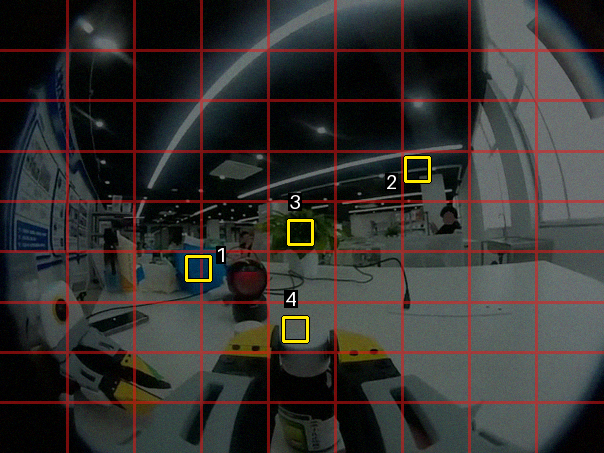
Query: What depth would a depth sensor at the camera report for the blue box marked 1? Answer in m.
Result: about 0.57 m
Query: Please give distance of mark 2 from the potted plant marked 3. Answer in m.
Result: about 4.63 m
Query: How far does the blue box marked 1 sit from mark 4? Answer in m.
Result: about 0.59 m
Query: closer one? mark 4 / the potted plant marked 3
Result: mark 4
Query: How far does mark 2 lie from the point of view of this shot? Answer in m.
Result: about 4.27 m
